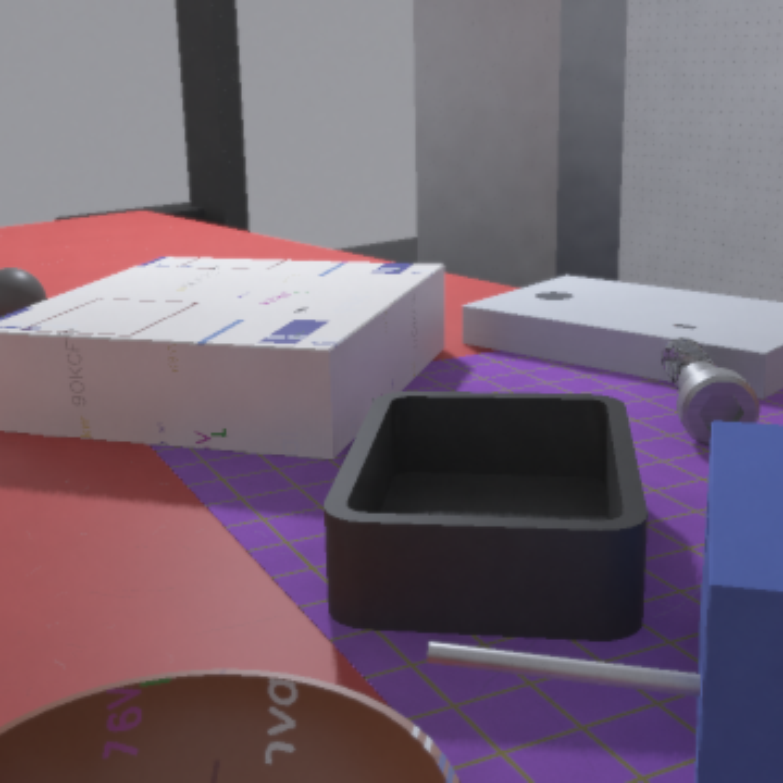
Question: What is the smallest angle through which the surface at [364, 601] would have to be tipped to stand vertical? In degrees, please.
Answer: 0 deg.

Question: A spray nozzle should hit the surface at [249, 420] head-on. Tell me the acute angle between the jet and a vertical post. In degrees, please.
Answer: 90 deg.

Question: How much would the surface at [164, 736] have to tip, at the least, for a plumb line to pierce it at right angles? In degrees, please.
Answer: 60 deg.

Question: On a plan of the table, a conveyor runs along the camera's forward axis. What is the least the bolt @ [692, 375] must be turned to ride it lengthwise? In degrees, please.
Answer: 4 deg.

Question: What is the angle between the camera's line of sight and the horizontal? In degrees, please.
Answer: 17 deg.

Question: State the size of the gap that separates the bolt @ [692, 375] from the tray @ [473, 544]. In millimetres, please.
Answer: 51 mm.

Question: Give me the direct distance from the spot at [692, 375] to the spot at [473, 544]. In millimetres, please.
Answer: 210 mm.

